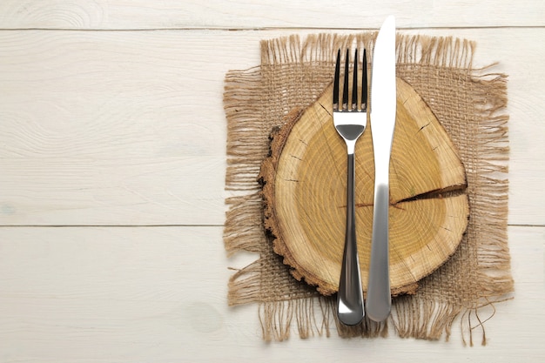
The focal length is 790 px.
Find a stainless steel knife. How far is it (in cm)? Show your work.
Pixel: (381, 164)
Edge pixels: (379, 319), (386, 18)
Size in pixels = sqrt((386 - 379)^2 + (319 - 18)^2) = 301 px
True size ≈ 22.4 cm
Distance = focal length * true size / size in pixels = 790 * 22.4 / 301 = 58.8 cm
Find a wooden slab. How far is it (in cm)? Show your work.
Pixel: (324, 195)
Edge pixels: (263, 193), (467, 198)
Size in pixels = sqrt((467 - 263)^2 + (198 - 193)^2) = 204 px
True size ≈ 15.1 cm
Distance = focal length * true size / size in pixels = 790 * 15.1 / 204 = 58.5 cm
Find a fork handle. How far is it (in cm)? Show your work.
Pixel: (351, 263)
Edge pixels: (349, 324), (351, 153)
Size in pixels = sqrt((351 - 349)^2 + (324 - 153)^2) = 171 px
True size ≈ 12.5 cm
Distance = focal length * true size / size in pixels = 790 * 12.5 / 171 = 57.7 cm
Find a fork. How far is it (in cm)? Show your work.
Pixel: (349, 132)
Edge pixels: (346, 49), (349, 323)
Size in pixels = sqrt((349 - 346)^2 + (323 - 49)^2) = 274 px
True size ≈ 20.1 cm
Distance = focal length * true size / size in pixels = 790 * 20.1 / 274 = 58.0 cm
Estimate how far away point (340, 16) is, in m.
0.644
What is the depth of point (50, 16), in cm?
65.0
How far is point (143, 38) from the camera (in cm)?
64.4
